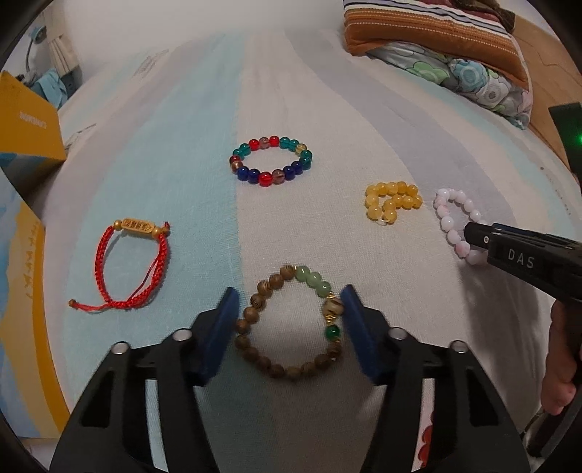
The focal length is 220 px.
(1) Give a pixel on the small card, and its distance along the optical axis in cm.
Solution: Not in this picture.
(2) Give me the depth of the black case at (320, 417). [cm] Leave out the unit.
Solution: No black case in view.
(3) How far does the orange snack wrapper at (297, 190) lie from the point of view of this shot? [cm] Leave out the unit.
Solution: Can't see any orange snack wrapper.
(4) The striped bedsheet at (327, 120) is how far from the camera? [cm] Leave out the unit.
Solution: 22.2
